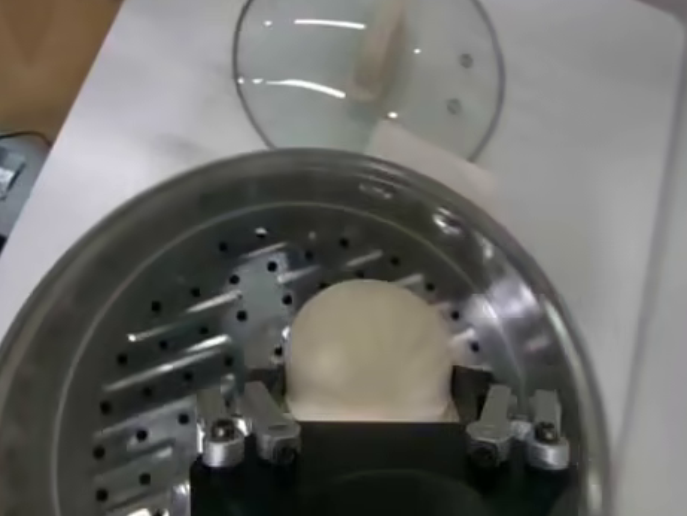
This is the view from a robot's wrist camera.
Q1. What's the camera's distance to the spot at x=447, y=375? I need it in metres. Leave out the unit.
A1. 0.223

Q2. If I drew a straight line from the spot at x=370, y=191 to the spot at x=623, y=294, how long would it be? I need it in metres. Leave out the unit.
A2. 0.348

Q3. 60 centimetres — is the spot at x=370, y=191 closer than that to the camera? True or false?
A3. true

